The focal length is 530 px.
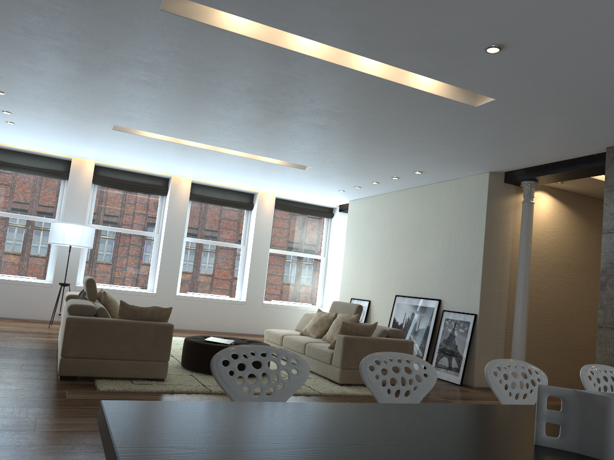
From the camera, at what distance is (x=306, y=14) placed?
147 inches

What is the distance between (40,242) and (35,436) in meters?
7.38

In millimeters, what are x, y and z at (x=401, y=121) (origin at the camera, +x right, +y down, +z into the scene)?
(1026, -1183, 5780)

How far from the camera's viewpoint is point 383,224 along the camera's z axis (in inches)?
387

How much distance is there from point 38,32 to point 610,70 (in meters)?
4.65

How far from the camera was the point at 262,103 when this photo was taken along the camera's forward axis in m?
5.68

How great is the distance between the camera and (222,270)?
1129cm

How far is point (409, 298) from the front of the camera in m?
8.76

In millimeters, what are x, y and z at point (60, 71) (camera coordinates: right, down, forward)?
(-2496, -1608, 5392)

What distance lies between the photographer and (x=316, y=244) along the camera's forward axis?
12.3 metres

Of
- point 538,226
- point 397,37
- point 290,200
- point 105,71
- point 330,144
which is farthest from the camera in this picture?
point 290,200

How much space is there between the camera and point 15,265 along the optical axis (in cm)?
967

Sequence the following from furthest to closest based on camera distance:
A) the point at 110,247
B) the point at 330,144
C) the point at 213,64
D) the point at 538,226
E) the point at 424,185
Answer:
the point at 110,247 → the point at 424,185 → the point at 538,226 → the point at 330,144 → the point at 213,64

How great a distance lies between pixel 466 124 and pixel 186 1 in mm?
3140

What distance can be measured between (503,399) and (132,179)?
30.3ft

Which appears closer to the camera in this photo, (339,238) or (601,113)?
(601,113)

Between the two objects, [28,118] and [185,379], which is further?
[28,118]

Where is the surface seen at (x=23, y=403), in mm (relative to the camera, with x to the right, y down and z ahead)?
(-2141, 1312, 4018)

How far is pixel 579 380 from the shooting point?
807 cm

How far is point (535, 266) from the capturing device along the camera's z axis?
7803mm

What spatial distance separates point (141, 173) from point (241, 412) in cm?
979

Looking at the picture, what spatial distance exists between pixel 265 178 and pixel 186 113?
137 inches

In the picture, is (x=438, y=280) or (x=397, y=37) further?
(x=438, y=280)
